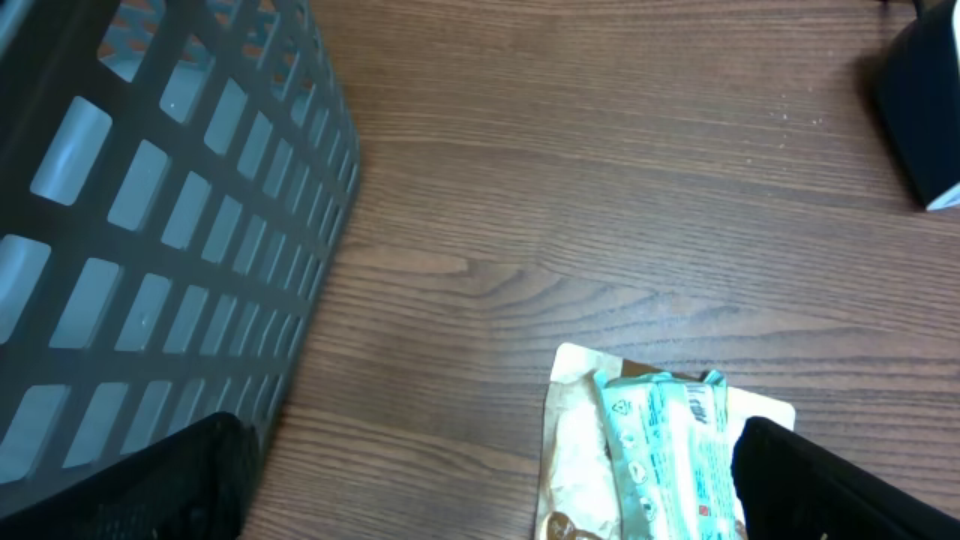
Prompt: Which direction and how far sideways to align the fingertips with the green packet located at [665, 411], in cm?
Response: 10.8 centimetres to the right

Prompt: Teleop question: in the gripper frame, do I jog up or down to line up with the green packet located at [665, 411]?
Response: down

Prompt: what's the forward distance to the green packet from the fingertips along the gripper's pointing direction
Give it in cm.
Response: 14.9 centimetres

